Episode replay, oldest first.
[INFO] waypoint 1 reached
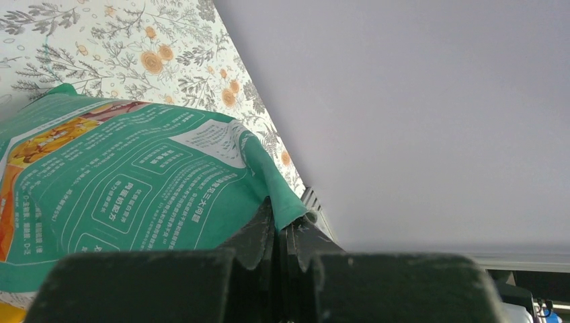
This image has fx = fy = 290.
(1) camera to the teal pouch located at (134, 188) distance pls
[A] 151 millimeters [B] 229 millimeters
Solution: A
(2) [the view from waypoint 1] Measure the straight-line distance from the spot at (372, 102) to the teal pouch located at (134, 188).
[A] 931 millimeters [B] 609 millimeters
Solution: B
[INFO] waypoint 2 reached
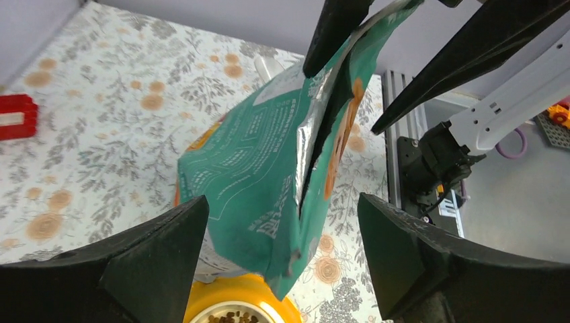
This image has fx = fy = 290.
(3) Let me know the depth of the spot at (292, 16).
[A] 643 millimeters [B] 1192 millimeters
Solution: A
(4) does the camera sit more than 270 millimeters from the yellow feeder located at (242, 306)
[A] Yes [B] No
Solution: A
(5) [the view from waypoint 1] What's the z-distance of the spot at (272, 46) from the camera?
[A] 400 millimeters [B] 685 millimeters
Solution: B
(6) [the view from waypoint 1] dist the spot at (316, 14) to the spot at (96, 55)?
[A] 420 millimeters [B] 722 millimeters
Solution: A
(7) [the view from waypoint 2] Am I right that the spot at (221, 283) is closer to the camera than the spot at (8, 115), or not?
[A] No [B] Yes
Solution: B
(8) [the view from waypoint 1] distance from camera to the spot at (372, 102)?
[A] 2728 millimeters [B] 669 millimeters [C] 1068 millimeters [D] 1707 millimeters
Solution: B
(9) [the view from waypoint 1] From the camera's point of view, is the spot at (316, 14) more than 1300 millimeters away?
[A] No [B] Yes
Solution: A
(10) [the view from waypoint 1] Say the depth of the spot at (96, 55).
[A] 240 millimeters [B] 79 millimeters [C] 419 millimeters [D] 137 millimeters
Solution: C
